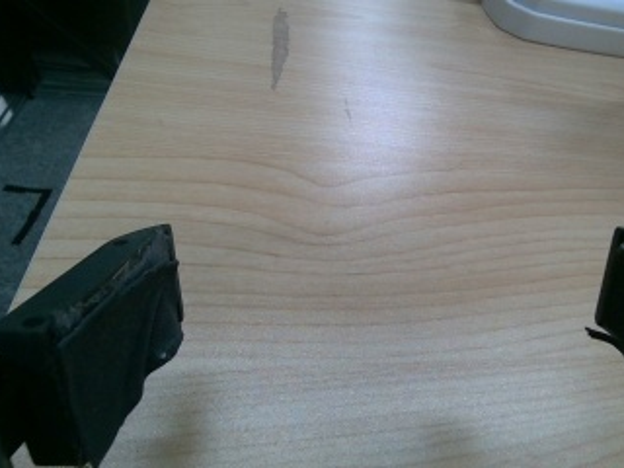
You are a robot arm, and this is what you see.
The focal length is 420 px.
camera-to-pixel <69, 203> distance (m) = 0.143
pixel <234, 435> depth from viewpoint (m) = 0.103
camera range to pixel <316, 322> (m) = 0.124
camera range to pixel <270, 205> (m) = 0.152
lens-to-pixel <63, 213> distance (m) = 0.140
est. distance pixel <314, 285> to pixel <316, 322> (m) = 0.013
pixel <314, 285> z-depth (m) = 0.132
